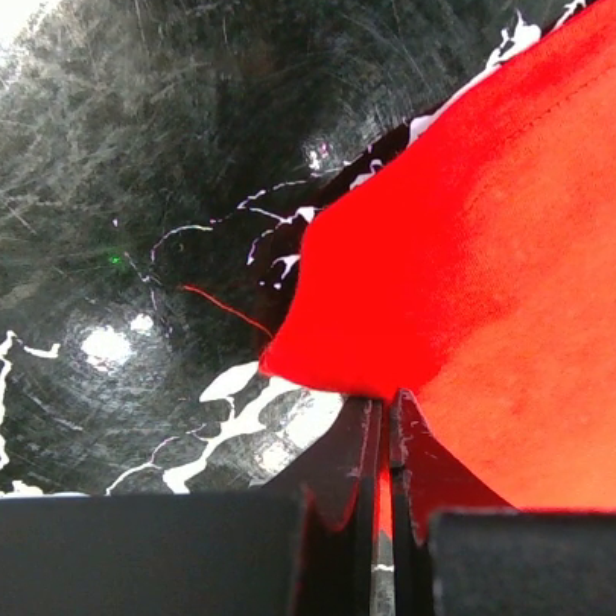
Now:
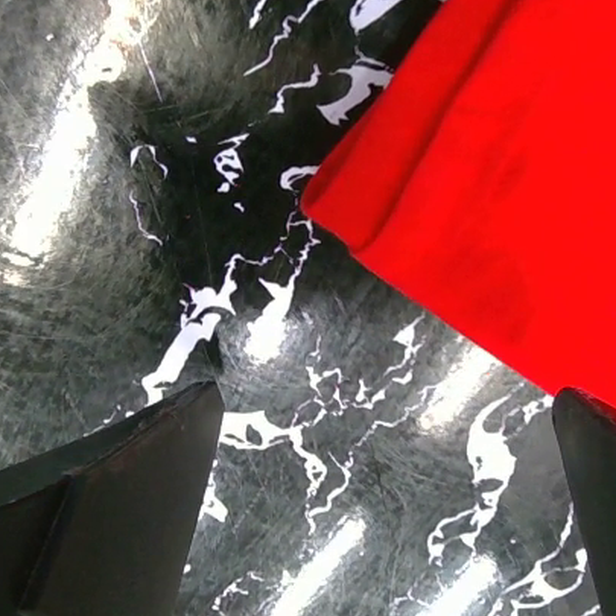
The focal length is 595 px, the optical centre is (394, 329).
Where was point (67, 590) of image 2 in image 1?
on the gripper
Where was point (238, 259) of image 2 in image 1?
[578, 5]
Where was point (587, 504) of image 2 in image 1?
on the gripper
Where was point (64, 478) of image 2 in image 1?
on the gripper
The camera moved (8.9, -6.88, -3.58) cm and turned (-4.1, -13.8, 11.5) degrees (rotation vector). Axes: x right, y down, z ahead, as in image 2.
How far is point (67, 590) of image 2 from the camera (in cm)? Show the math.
Same point in image 1: it moves with the camera, so can't triangulate
Depth ~ 8.0 cm
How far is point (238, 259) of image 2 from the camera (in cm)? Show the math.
Same point in image 1: (578, 5)
Lens distortion: small
Without the rotation = (578, 5) rotated by (4.1, 13.8, -11.5) degrees = (676, -140)
Parallax in x = 676 - 238 = 438 px
Pixels from centre = 676 - 394 = 282 px
Depth = (focal length * move right - pixels from centre * move ahead) / parallax = (595 * 8.9 - 282 * (-3.58)) / 438 = (5295.5 - (-1009.56)) / 438 = 6305.06 / 438 = 14.4 cm
